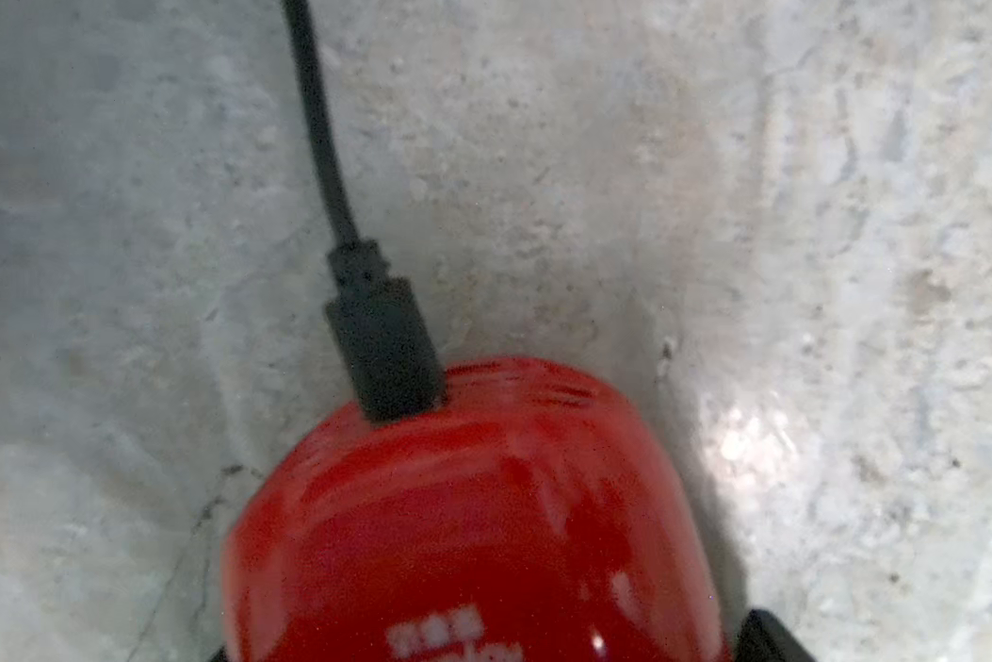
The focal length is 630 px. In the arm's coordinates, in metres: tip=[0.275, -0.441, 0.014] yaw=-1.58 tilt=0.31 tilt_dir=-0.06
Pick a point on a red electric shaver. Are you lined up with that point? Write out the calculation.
Red electric shaver: at (476, 580)
Spot straight below the gripper: (509, 614)
Offset right in the picture ≈ -0.004 m
Offset up in the picture ≈ 0.027 m
Picture right, in the arm's axes = (cos(yaw), sin(yaw)) = (cos(-1.58), sin(-1.58)) = (-0.009, -1.000)
Picture up, in the arm's axes = (-sin(yaw), cos(yaw)) = (1.000, -0.009)
Move = offset right × picture right + offset up × picture up = -0.004 × (-0.009, -1.000) + 0.027 × (1.000, -0.009) = (0.027, 0.004) m
New position = tip + move = (0.275, -0.441) + (0.027, 0.004) = (0.302, -0.437) m
Distance to move = √(0.027² + 0.004²) = 0.027 m
Lined up (within 0.02 m)? 0.027 ≥ 0.02, so no
